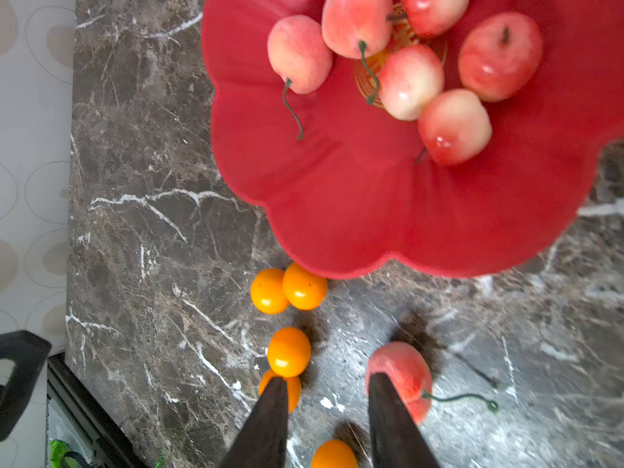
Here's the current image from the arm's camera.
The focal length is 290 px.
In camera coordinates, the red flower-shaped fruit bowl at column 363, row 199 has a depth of 18.5 centimeters.
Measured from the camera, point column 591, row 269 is 13.9 centimeters away.
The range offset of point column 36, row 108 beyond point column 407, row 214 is 31.8 centimeters.
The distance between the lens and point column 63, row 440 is 54.5 centimeters.
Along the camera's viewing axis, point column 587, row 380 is 14.3 centimeters out.
